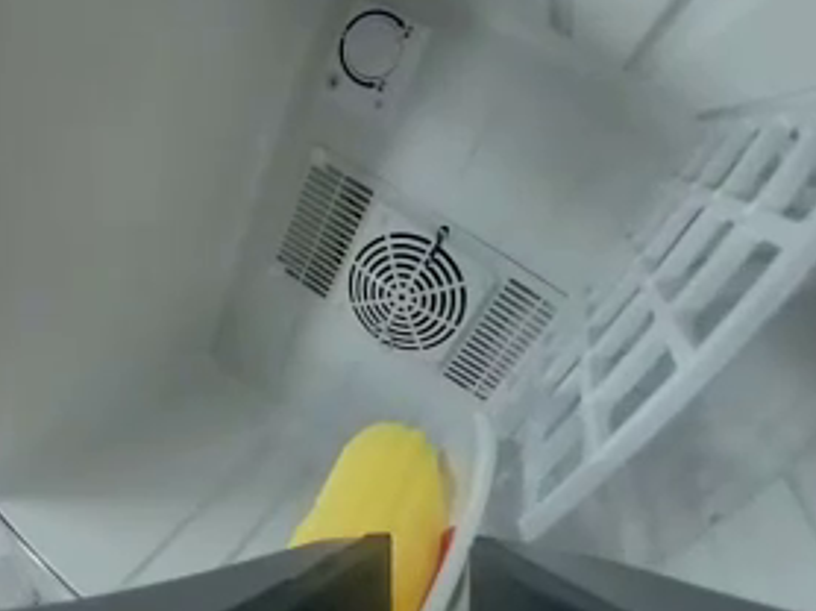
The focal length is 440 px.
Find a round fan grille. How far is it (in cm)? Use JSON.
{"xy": [409, 292], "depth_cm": 28.3}
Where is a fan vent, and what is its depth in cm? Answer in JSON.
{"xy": [330, 212], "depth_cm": 28.3}
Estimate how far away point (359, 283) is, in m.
0.29
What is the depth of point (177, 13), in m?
0.15
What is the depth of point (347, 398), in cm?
33.9
